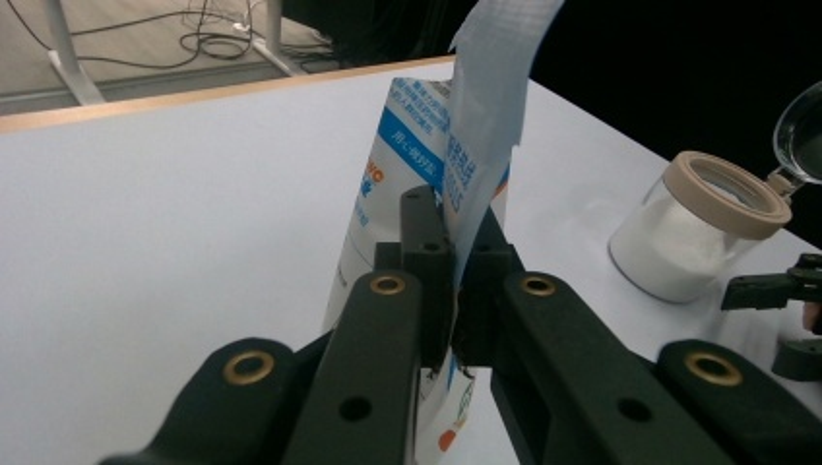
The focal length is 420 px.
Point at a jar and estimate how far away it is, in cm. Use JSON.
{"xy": [700, 225], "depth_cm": 28.7}
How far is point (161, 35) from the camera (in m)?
1.77
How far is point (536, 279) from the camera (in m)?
0.08
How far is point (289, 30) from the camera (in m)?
2.11
